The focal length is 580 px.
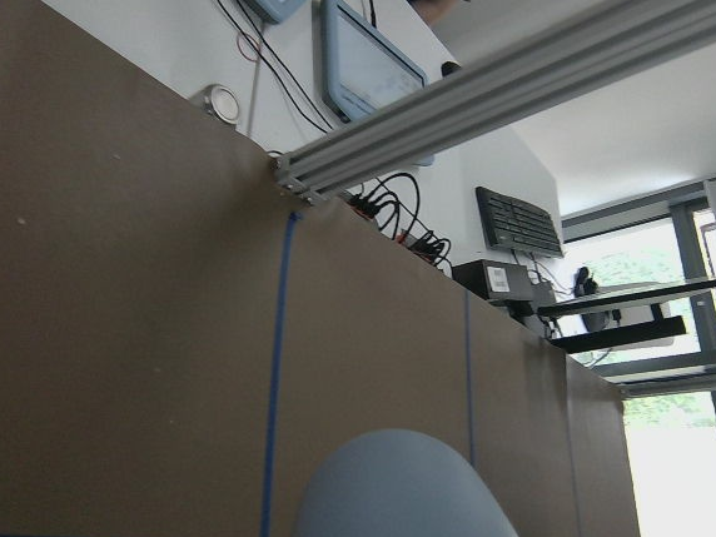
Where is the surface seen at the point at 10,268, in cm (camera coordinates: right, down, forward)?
(-24.7, 0.0, 41.9)

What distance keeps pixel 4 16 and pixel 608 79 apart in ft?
1.58

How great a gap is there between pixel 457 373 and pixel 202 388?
48.5 cm

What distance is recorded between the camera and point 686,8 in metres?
0.42

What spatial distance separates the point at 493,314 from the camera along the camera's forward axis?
1011mm

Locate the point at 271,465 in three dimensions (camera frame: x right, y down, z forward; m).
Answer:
(-0.085, 0.192, 0.564)

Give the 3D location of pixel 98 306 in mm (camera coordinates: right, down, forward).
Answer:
(-206, 30, 465)

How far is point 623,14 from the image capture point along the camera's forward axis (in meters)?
0.44

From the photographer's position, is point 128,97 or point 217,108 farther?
point 217,108

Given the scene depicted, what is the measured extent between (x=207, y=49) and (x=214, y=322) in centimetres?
38.6

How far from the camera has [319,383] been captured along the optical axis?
643 millimetres

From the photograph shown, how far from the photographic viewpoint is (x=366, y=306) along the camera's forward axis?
743mm

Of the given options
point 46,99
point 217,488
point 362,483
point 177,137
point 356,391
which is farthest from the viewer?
point 356,391

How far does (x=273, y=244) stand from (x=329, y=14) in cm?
50.2

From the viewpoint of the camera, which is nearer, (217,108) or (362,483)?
(362,483)

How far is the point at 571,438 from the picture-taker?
1.15m

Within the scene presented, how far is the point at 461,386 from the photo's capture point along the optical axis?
90.4 centimetres

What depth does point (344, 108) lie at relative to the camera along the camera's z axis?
0.93 m

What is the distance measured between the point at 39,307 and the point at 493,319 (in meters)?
0.75

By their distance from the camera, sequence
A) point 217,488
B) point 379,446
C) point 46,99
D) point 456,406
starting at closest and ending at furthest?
point 379,446 < point 46,99 < point 217,488 < point 456,406

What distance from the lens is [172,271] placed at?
52.6 cm

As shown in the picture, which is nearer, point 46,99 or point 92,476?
point 92,476

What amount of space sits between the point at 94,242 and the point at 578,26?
421 millimetres
